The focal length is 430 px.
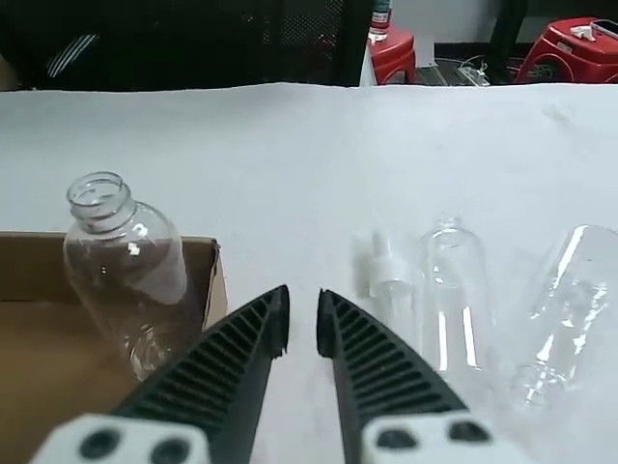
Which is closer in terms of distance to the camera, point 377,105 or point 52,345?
point 52,345

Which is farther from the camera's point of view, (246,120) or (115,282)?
(246,120)

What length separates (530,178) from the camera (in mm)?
337

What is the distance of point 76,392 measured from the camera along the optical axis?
209mm

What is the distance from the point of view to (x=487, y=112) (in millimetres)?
399

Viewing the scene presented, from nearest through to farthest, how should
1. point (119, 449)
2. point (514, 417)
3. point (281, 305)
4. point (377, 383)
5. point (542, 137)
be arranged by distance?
point (119, 449) → point (377, 383) → point (281, 305) → point (514, 417) → point (542, 137)

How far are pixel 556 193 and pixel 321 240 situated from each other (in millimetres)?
183

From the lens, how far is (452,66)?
205.7cm

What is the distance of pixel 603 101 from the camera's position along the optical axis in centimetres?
42.2

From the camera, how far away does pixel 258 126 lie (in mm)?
372

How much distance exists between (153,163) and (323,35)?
30.8 cm

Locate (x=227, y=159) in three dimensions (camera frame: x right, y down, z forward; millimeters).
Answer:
(-70, -57, 339)

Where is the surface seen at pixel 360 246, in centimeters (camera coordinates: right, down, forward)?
(2.8, 0.9, 28.1)

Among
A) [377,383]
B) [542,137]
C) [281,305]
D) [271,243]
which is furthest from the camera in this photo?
[542,137]

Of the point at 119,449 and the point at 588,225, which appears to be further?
the point at 588,225

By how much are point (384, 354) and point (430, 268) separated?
175 millimetres

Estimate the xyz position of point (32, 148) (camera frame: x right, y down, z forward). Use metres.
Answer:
(-0.221, -0.065, 0.339)

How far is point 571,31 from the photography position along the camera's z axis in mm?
1460

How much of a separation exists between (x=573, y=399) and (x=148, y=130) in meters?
0.35

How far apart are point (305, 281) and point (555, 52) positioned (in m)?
1.61

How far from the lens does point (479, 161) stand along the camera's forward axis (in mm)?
348

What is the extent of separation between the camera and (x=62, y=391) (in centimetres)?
20.9

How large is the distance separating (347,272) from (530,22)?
2.20 metres
